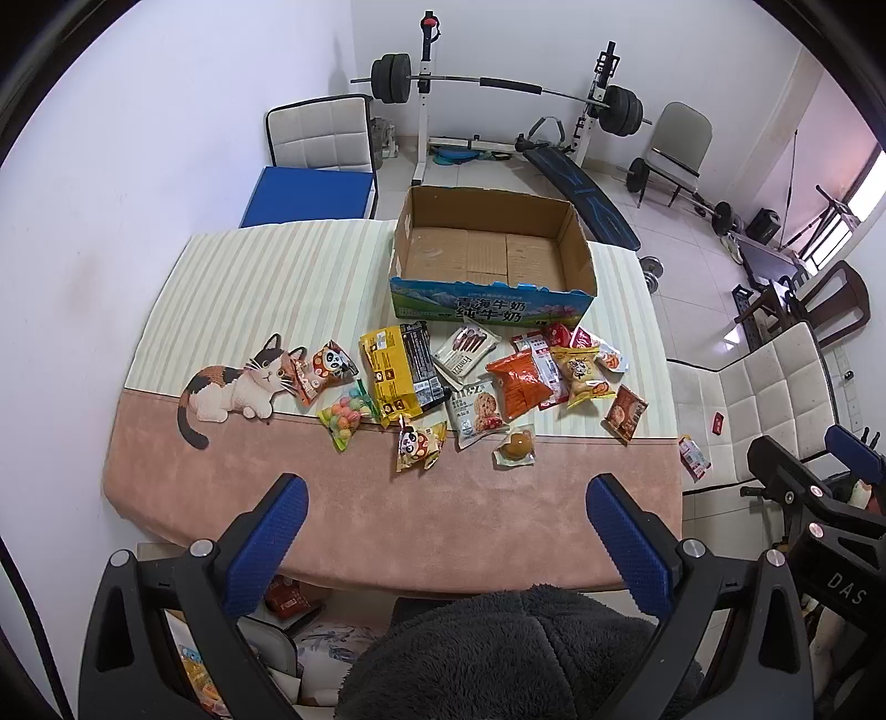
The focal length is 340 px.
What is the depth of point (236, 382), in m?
0.58
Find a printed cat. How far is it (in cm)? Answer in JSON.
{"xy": [220, 391], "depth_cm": 57.0}
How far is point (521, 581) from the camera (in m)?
0.46
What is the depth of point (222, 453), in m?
0.52
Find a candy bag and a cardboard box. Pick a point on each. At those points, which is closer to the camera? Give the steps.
Candy bag: at (524, 388), depth ~ 55.0 cm
Cardboard box: at (490, 256), depth ~ 66.7 cm
Depths: 55.0 < 66.7
Answer: candy bag
